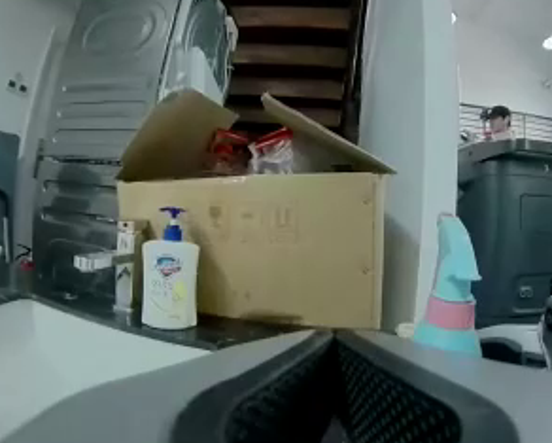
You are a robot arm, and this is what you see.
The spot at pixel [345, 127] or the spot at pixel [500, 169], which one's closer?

spot at pixel [500, 169]

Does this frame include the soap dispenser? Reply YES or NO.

YES.

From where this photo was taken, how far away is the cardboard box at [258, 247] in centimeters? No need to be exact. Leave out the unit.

50

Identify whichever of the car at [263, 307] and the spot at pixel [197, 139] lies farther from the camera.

Can't see any car.

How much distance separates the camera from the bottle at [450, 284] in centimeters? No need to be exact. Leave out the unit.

15

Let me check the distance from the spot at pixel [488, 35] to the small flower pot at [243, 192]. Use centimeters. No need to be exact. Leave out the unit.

Not in this picture.

